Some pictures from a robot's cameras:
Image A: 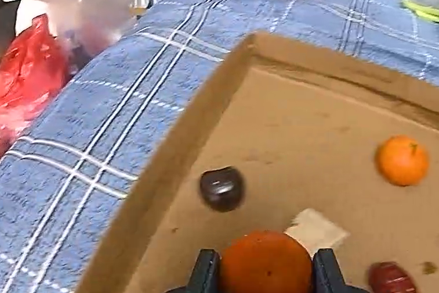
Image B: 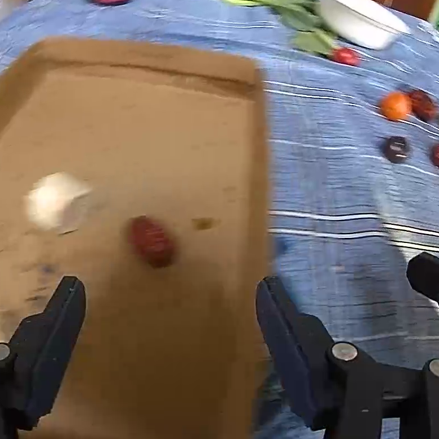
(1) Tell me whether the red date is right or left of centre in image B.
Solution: Left
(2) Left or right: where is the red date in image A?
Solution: Right
